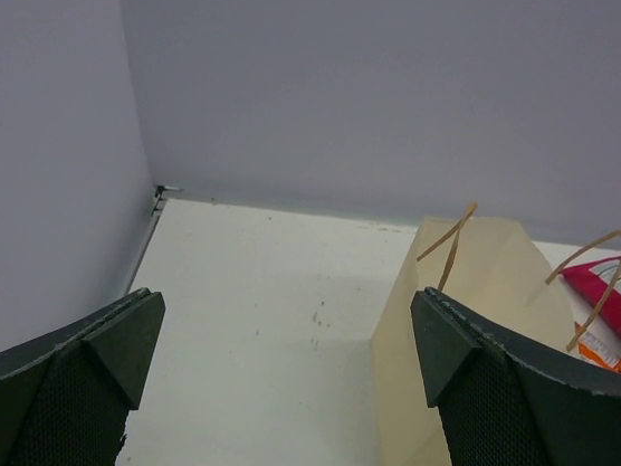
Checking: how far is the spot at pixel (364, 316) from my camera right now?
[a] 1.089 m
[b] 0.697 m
b
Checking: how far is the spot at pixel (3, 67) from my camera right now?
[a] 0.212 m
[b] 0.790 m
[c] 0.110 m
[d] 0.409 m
d
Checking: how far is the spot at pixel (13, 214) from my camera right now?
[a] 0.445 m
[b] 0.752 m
a
